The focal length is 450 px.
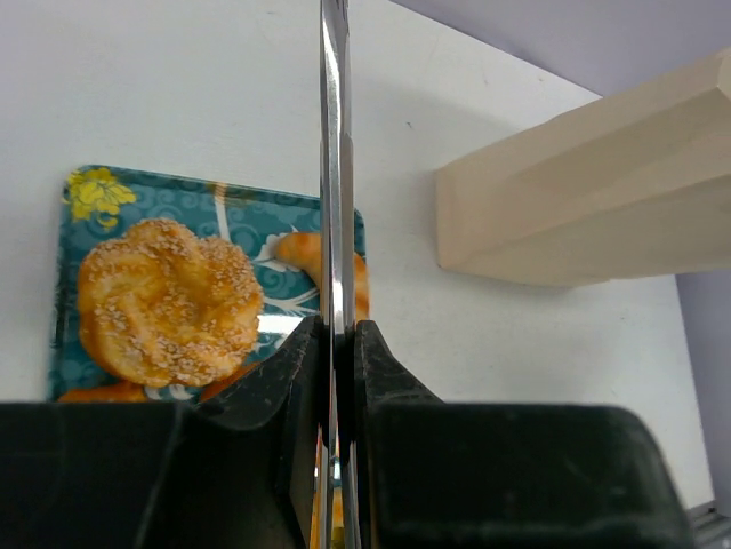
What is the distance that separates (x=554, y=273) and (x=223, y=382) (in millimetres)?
401

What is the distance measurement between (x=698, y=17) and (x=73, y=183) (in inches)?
33.01

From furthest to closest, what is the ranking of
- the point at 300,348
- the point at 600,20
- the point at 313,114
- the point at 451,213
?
the point at 600,20 → the point at 451,213 → the point at 313,114 → the point at 300,348

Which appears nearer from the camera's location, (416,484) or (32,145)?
(416,484)

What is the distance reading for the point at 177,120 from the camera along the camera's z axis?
0.405 metres

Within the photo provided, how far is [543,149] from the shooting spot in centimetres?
39.1

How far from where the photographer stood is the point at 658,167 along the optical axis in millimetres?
313

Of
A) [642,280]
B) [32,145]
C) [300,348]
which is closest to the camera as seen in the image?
[300,348]

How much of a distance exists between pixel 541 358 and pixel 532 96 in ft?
1.310

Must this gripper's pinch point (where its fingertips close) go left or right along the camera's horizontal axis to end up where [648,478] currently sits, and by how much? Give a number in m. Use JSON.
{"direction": "right", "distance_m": 0.026}

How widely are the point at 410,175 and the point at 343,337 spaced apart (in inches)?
17.30

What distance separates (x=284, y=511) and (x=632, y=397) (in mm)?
766

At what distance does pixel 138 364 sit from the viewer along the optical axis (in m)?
0.278

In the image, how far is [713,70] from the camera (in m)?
0.274

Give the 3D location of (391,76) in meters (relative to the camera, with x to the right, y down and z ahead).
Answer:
(0.042, -0.248, 0.547)

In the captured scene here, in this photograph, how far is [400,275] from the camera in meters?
0.501

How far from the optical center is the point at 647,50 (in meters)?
0.713

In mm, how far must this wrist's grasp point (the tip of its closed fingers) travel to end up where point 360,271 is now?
277

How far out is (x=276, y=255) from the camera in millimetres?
417

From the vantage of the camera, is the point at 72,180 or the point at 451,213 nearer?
the point at 72,180

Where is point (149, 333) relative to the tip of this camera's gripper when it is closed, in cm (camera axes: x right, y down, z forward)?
(-12.6, 1.8, 13.2)

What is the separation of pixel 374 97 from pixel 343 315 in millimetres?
466

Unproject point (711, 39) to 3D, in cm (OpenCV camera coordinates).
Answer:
(55.4, -37.4, 69.6)

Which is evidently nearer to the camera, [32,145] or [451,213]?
[32,145]

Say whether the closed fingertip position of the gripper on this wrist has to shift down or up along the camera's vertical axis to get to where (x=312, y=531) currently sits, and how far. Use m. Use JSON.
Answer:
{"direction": "down", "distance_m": 0.035}

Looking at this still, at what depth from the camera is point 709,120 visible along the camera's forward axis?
0.921ft

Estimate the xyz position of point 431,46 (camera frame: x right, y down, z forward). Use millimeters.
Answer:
(99, -309, 594)
